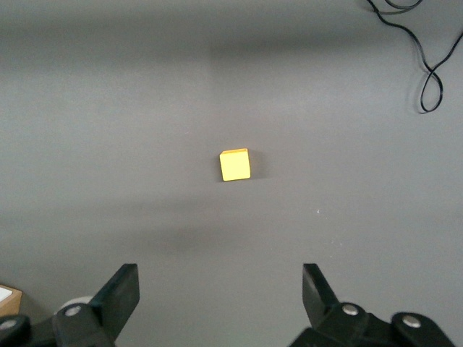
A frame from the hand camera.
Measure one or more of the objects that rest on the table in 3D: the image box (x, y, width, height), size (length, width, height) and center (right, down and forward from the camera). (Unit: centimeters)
1. yellow cube: [220, 148, 30, 33]; [5.4, 5.0, 5.2]; [0.8, -2.0, 53.6] cm

